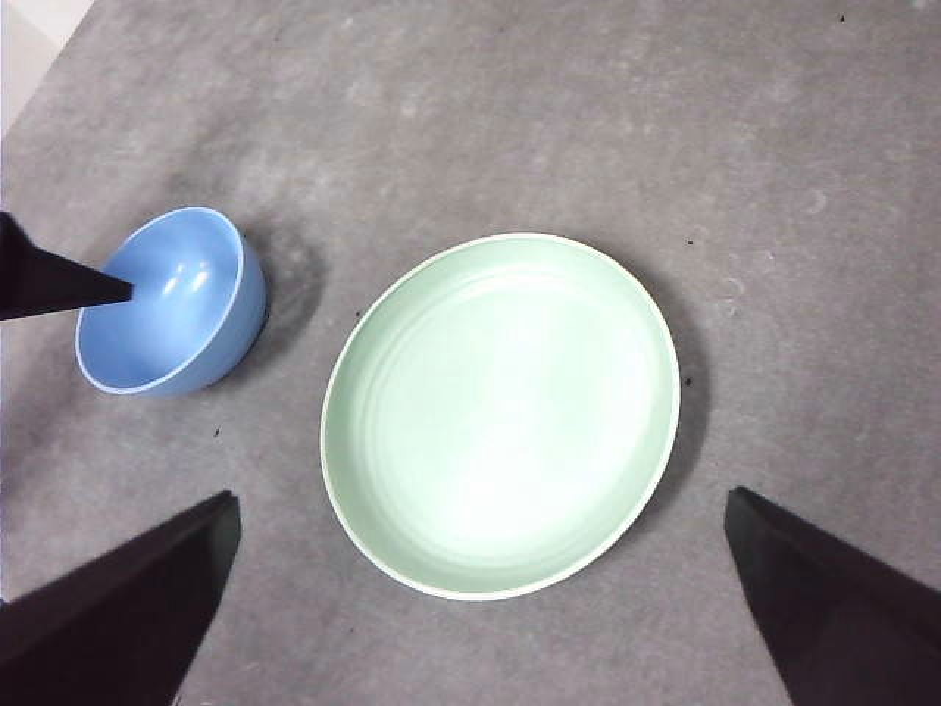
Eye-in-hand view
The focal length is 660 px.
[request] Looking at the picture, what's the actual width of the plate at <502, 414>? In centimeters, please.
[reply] about 19.1 cm
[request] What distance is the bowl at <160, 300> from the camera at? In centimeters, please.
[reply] about 48.6 cm
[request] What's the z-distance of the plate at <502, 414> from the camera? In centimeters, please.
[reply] about 36.2 cm
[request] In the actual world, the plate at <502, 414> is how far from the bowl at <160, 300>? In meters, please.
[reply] about 0.284 m
